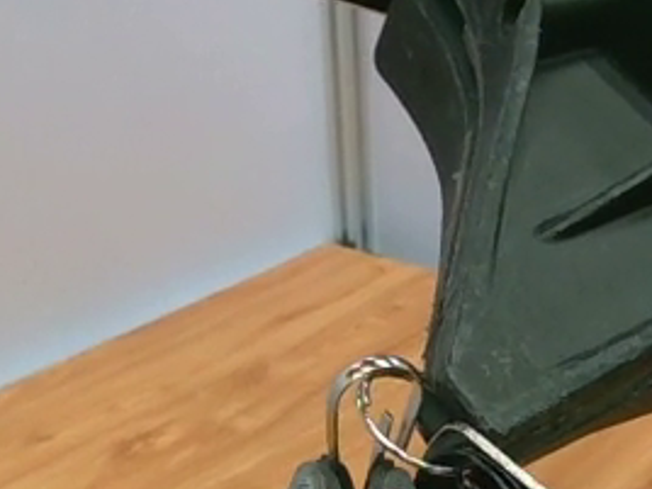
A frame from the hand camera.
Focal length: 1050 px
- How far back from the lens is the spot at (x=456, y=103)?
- 20 cm
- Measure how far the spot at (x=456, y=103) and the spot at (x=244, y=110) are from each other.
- 78 cm
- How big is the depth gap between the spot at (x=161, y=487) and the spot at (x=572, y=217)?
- 50 cm
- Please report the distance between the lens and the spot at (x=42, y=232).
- 83 cm
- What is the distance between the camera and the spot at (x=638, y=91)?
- 18 cm
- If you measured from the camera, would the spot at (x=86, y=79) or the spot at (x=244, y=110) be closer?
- the spot at (x=86, y=79)
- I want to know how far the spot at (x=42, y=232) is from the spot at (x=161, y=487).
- 27 cm
